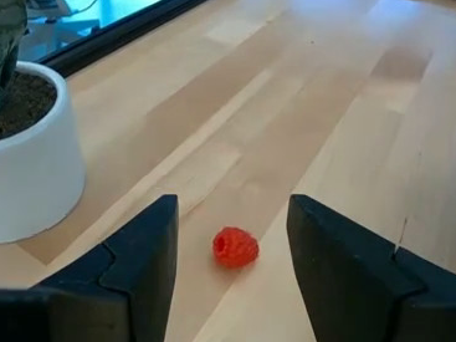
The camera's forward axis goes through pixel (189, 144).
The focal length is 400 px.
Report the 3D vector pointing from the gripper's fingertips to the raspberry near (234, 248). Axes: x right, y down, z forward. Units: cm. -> (1.5, 4.0, 11.9)
